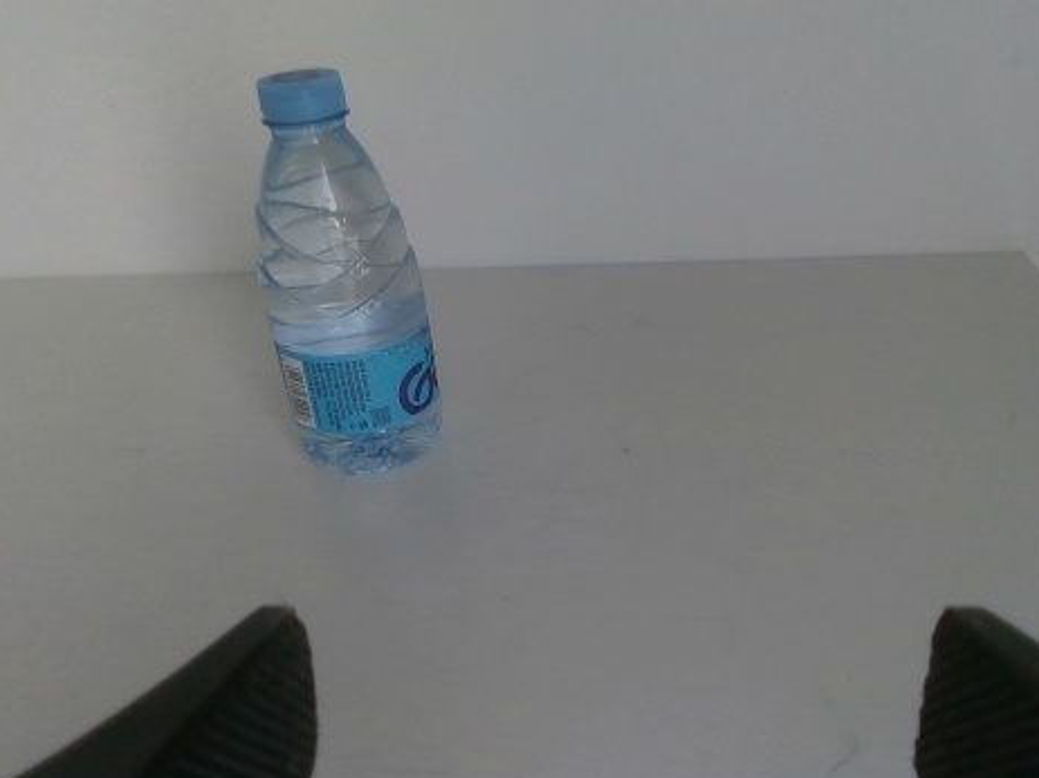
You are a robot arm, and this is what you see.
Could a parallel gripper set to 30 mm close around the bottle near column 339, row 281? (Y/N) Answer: N.
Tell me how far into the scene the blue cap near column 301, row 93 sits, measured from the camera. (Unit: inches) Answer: 14.4
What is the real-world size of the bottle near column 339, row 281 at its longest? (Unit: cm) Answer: 16.7
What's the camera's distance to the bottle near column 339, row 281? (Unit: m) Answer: 0.387
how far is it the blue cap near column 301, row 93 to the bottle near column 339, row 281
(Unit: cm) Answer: 6.9
